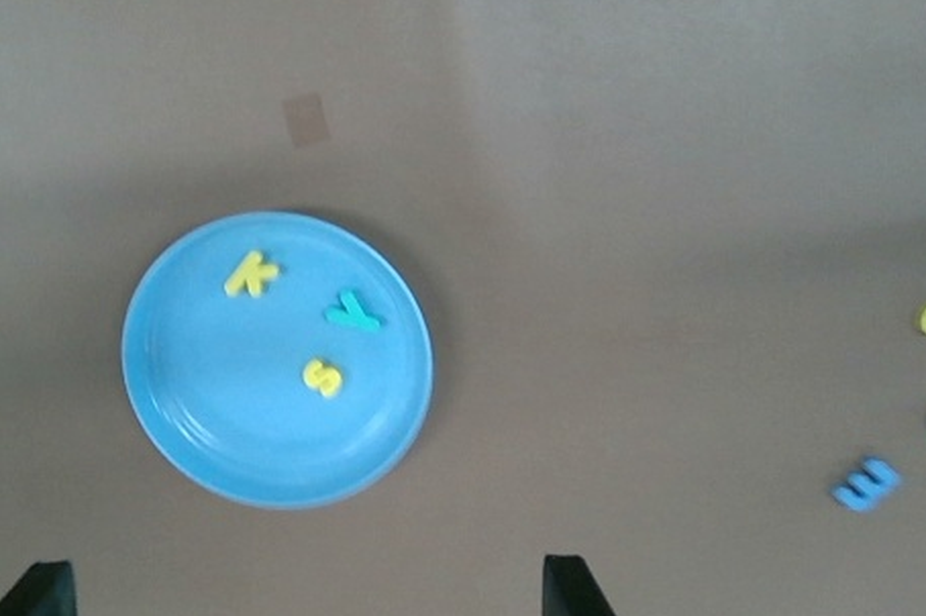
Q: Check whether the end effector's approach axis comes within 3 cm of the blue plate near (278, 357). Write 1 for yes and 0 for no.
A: 0
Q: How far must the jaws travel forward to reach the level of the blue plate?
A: roughly 35.5 cm
